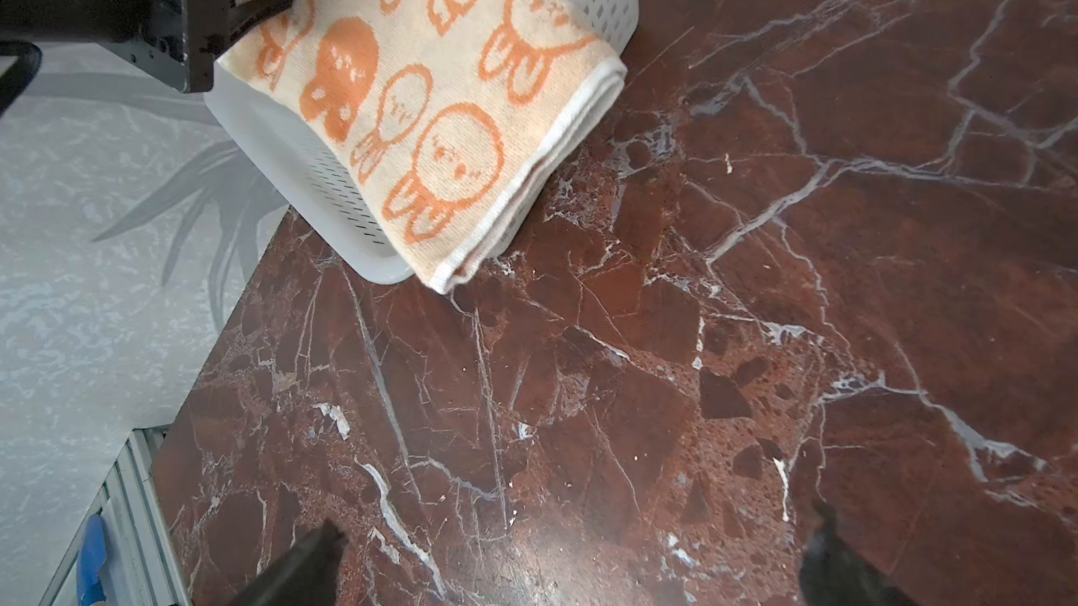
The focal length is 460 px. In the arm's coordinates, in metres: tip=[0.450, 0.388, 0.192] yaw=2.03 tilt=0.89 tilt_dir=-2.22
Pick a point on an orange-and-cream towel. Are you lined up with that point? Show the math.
Orange-and-cream towel: pixel (421, 85)
Spot straight below the gripper: (721, 478)
Error right in the image ≈ -0.109 m
Error up in the image ≈ 0.184 m
Image right, in the arm's axes = (cos(yaw), sin(yaw)) = (cos(2.03), sin(2.03)) = (-0.443, 0.896)
Image up, in the arm's axes = (-sin(yaw), cos(yaw)) = (-0.896, -0.443)
Move = error right × image right + error up × image up = -0.109 × (-0.443, 0.896) + 0.184 × (-0.896, -0.443) = (-0.117, -0.179) m
Target = tip + move = (0.450, 0.388) + (-0.117, -0.179) = (0.333, 0.209) m
Length of the move = √((-0.117)² + (-0.179)²) = 0.214 m
Lined up (within 0.02 m)? 0.214 ≥ 0.02, so no
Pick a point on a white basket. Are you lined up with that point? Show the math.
White basket: pixel (310, 174)
Spot straight below the gripper: (721, 478)
Error right in the image ≈ -0.248 m
Error up in the image ≈ 0.191 m
Image right, in the arm's axes = (cos(yaw), sin(yaw)) = (cos(2.03), sin(2.03)) = (-0.443, 0.896)
Image up, in the arm's axes = (-sin(yaw), cos(yaw)) = (-0.896, -0.443)
Move = error right × image right + error up × image up = -0.248 × (-0.443, 0.896) + 0.191 × (-0.896, -0.443) = (-0.061, -0.307) m
Target = tip + move = (0.450, 0.388) + (-0.061, -0.307) = (0.389, 0.081) m
Length of the move = √((-0.061)² + (-0.307)²) = 0.313 m
Lined up (within 0.02 m)? 0.313 ≥ 0.02, so no
